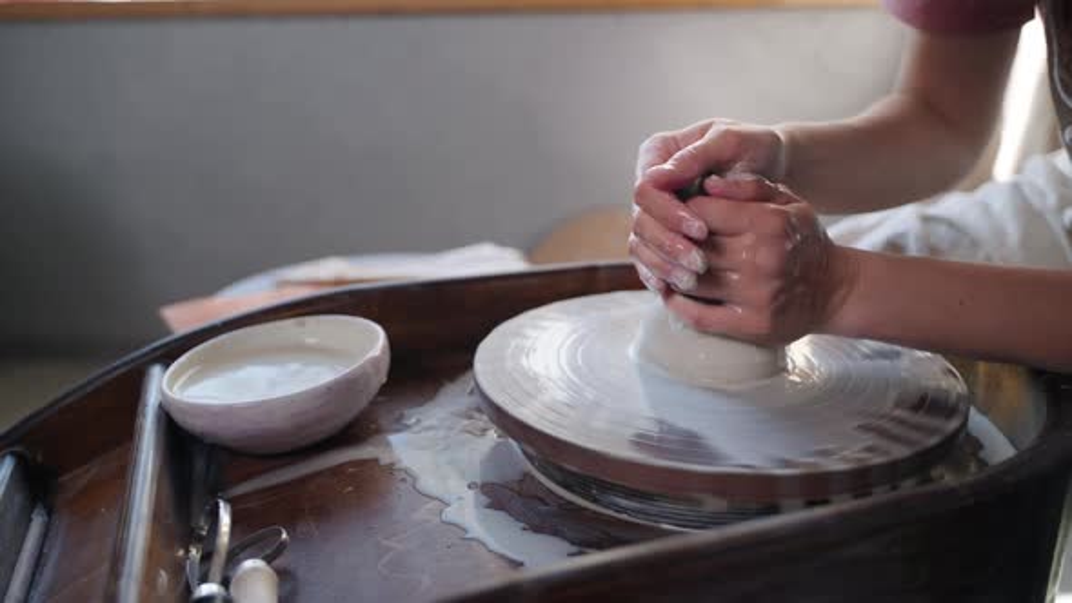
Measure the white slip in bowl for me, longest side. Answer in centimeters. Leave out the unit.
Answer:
13.5
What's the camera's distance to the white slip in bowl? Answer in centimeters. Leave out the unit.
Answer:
72.2
